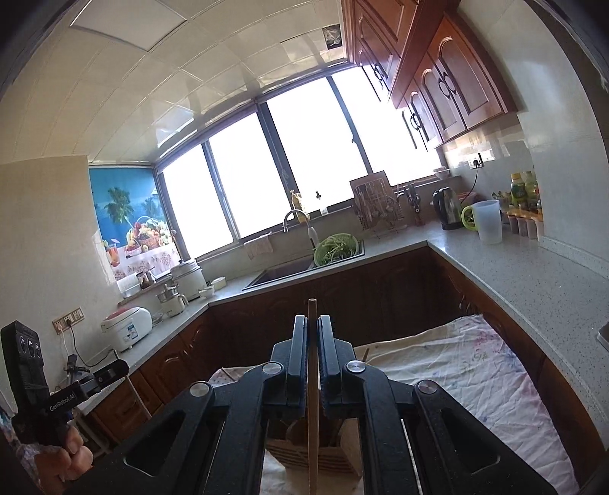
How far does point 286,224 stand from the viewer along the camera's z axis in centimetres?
166.6

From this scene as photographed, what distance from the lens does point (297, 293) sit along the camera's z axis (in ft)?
4.362

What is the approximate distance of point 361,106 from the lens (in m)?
1.618

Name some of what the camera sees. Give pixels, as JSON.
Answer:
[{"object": "wooden chopstick", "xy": [312, 380]}, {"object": "counter", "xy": [533, 274]}]

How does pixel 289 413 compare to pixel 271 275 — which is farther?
pixel 271 275

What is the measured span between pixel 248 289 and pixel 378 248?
32.42 inches

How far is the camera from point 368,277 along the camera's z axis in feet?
4.006

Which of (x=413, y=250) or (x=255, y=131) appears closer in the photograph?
(x=413, y=250)

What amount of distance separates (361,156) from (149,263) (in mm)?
2064

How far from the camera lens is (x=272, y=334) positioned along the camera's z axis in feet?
4.746

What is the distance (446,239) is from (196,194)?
2.190 m

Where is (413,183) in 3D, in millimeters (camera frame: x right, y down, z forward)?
(805, -598, 1611)

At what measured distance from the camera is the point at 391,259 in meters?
1.171

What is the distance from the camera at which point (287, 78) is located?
1564 millimetres

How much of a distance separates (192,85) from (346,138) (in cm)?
127.8

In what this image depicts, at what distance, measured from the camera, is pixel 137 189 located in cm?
176.4

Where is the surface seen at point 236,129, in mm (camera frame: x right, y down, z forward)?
(-682, -1239, 1875)
